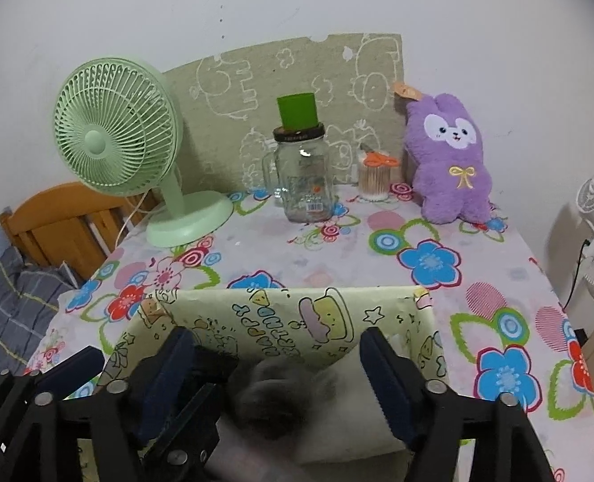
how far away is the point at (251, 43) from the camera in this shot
383 mm
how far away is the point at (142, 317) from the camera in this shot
166 mm
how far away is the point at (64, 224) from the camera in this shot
641 mm
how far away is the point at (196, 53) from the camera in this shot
396 mm
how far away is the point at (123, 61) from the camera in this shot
227 mm
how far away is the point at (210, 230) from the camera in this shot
436 mm
